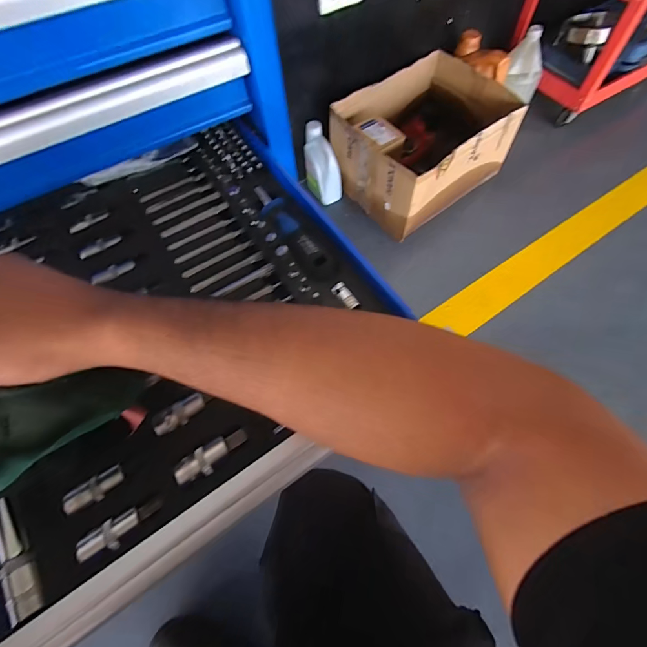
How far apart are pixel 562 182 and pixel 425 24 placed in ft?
2.584

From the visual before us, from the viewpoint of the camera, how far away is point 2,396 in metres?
0.237

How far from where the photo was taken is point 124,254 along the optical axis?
36.6 centimetres

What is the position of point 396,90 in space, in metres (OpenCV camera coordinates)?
(0.233, -0.738, 1.089)

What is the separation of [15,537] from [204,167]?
0.357 metres

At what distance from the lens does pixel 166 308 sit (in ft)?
0.714

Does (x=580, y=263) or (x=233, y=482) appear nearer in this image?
(x=233, y=482)

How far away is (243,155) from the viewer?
396mm

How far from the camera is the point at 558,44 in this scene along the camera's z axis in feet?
3.608

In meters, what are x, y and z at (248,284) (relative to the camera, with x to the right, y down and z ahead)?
(-0.069, -0.038, 0.343)

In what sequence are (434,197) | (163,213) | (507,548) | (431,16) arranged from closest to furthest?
(507,548) → (163,213) → (434,197) → (431,16)

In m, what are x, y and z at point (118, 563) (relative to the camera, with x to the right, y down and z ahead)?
(-0.117, 0.136, 0.229)

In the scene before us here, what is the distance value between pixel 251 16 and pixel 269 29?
1.8 cm

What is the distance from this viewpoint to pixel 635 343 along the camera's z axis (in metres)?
0.859

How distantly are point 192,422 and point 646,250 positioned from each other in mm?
1181

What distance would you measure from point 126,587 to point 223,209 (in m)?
0.314

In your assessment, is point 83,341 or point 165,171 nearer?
point 83,341

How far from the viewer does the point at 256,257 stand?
0.358 meters

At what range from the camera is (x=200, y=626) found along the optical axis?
0.689 m

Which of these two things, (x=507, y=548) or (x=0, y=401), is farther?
(x=0, y=401)

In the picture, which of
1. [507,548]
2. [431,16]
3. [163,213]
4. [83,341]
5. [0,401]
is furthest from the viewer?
[431,16]

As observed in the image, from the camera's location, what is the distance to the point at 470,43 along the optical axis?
1014mm

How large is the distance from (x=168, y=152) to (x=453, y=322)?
76.8 cm
